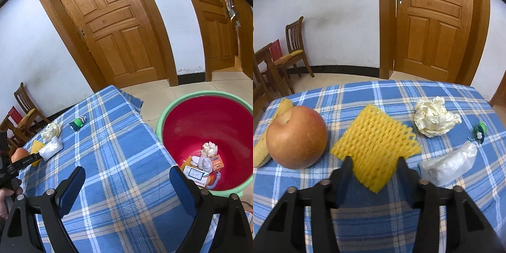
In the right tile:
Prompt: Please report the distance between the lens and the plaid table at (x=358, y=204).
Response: About 10.0cm.

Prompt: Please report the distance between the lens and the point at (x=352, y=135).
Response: About 12.9cm.

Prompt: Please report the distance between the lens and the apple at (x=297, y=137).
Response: About 8.7cm.

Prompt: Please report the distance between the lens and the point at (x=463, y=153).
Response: About 10.2cm.

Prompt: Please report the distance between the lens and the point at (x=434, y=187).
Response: About 6.9cm.

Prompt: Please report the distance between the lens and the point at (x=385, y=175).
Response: About 11.0cm.

